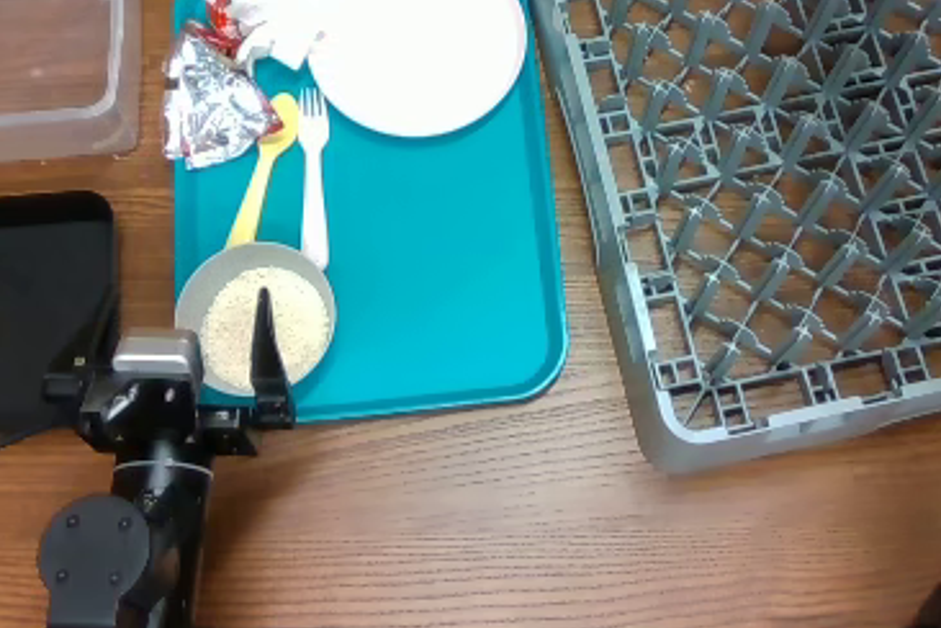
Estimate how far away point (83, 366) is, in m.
0.709
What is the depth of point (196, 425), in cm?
68.7
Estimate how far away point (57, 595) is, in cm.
58.0
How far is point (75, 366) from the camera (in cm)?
70.1
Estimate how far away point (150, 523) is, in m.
0.597
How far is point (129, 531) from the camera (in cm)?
59.4
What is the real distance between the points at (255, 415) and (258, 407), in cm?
2.3
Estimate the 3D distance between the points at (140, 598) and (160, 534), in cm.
3.3
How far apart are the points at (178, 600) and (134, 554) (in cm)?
8.4
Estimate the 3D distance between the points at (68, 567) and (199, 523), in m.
0.109
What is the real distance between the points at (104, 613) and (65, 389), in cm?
16.2
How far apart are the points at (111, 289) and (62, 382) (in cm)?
7.6
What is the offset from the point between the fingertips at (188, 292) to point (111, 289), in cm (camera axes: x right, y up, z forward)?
-4.7, 0.2, -1.0
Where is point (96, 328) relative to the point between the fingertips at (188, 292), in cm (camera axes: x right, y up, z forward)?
-4.8, -2.0, -3.4
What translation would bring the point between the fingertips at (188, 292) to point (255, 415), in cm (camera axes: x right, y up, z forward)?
4.8, -7.6, -2.1
